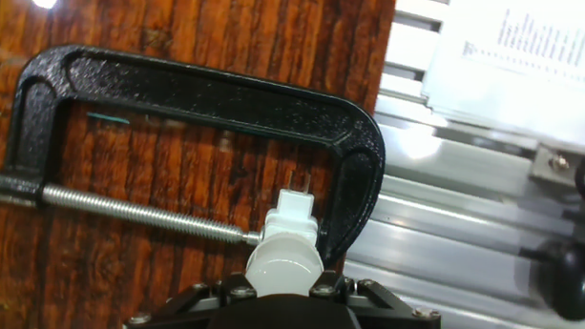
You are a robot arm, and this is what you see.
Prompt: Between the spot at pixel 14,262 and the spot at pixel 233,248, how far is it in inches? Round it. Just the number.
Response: 7

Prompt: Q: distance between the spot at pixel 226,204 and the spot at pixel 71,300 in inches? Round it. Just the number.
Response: 6

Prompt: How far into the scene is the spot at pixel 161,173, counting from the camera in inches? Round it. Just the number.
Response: 14

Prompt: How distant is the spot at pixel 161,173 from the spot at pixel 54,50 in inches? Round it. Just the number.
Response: 5

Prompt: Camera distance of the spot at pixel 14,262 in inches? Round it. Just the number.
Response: 14

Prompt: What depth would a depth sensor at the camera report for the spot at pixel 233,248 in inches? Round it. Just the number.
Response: 14

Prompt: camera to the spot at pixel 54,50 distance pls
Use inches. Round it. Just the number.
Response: 13

